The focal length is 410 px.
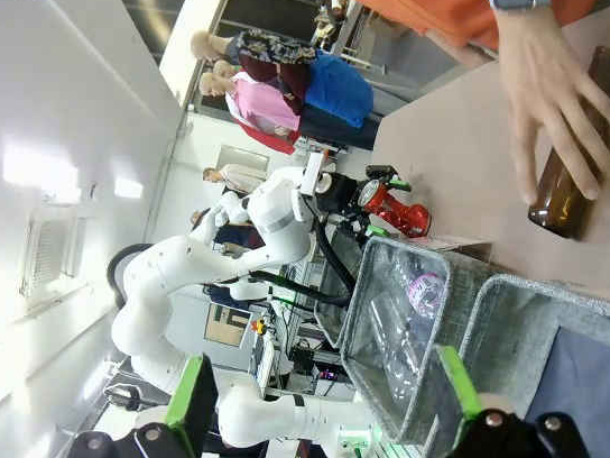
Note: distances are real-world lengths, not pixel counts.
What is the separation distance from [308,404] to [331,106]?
1689 millimetres

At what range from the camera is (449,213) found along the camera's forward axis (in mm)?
621

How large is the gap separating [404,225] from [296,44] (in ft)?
5.594

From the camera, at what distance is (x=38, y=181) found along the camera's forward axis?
2322 millimetres

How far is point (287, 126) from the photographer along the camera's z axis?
2.820 meters

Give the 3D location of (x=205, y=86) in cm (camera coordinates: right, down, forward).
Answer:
(-75.2, -108.1, 290.5)

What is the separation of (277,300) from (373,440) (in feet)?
4.984

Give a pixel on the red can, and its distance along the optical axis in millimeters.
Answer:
(395, 210), 665 millimeters

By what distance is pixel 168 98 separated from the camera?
16.397 feet

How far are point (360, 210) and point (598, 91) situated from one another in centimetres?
50.0

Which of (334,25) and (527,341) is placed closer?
(527,341)

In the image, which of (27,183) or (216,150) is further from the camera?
(216,150)

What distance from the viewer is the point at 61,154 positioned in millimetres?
2568

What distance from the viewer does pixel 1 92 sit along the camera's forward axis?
5.517ft

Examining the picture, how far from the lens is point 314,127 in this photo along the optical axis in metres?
2.650

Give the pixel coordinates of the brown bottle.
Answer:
(563, 173)

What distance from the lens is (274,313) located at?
2.603 metres

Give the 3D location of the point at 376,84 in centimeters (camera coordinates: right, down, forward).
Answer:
(48.4, -99.4, 265.2)

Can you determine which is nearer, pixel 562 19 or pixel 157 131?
pixel 562 19
